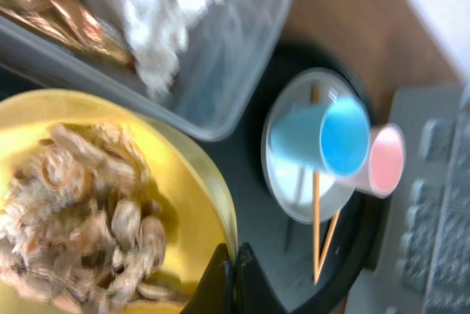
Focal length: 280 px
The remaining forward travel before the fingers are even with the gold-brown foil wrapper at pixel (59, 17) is 0.138 m.
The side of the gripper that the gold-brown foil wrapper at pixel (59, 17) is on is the left.
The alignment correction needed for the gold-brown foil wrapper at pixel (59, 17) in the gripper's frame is 0.119 m to the left and 0.074 m up.
